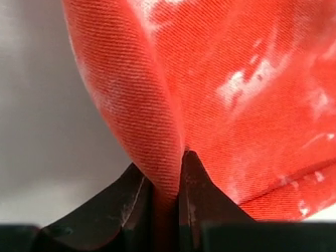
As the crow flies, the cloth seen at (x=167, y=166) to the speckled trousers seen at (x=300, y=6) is 3.8 inches.
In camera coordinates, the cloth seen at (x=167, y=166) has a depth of 4.4 inches.
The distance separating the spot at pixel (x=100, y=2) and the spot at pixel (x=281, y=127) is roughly 4.3 inches.
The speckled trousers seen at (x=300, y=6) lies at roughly 6.3 inches from the camera.
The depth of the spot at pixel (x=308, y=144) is 7.9 inches.
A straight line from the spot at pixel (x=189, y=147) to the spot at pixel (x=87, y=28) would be 2.6 inches long.
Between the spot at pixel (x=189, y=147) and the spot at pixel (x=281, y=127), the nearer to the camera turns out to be the spot at pixel (x=189, y=147).
